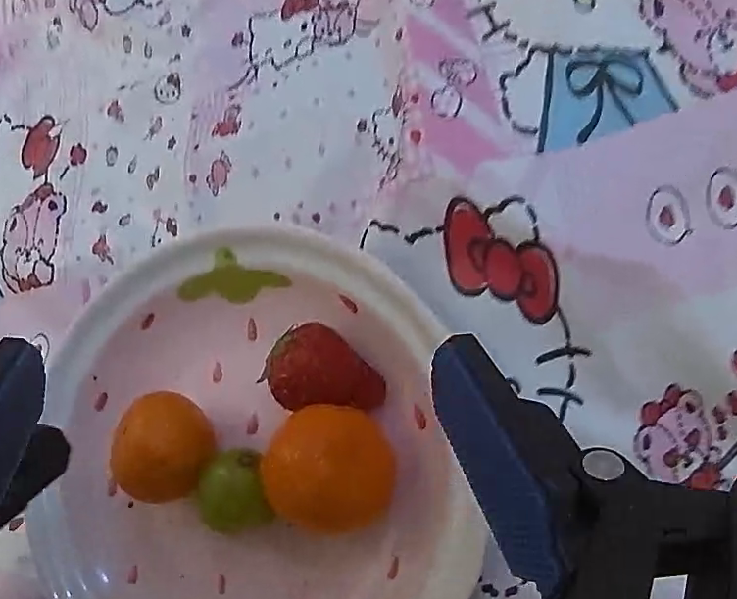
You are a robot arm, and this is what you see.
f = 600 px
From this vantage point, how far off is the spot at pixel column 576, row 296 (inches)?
7.1 in
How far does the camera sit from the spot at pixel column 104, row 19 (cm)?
31.6 cm
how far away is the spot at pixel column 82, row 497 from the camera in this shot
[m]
0.242 m
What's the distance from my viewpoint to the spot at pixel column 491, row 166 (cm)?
19.4 cm
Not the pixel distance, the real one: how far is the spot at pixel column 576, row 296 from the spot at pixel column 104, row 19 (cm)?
31.3 cm
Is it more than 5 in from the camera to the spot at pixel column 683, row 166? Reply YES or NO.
YES
